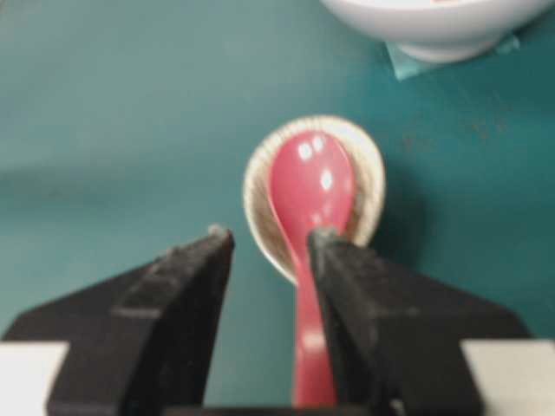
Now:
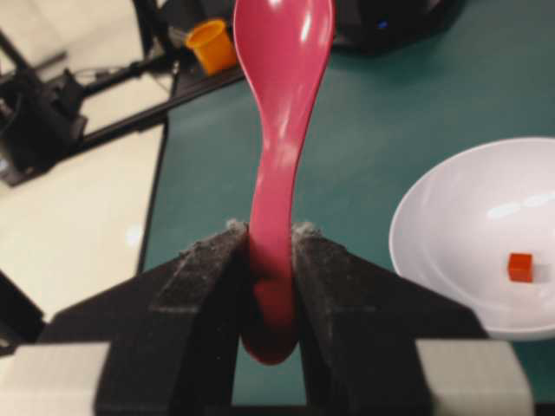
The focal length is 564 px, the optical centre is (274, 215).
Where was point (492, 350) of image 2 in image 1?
on the gripper
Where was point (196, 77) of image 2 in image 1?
out of view
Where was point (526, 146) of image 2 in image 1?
out of view
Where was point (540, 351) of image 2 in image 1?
[462, 77]
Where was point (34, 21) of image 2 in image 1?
out of view
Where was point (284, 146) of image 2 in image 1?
moved
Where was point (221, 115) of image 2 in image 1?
out of view
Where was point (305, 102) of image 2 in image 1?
moved
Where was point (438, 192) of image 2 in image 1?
out of view
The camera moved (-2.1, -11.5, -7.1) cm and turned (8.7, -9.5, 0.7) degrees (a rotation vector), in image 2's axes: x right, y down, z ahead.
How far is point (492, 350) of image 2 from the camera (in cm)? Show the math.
Match in image 1: it moves with the camera, so can't triangulate
Depth by eye ≈ 7.6 cm
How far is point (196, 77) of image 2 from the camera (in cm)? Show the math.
Match in image 1: out of view, so can't triangulate
Depth by eye ≈ 82.9 cm
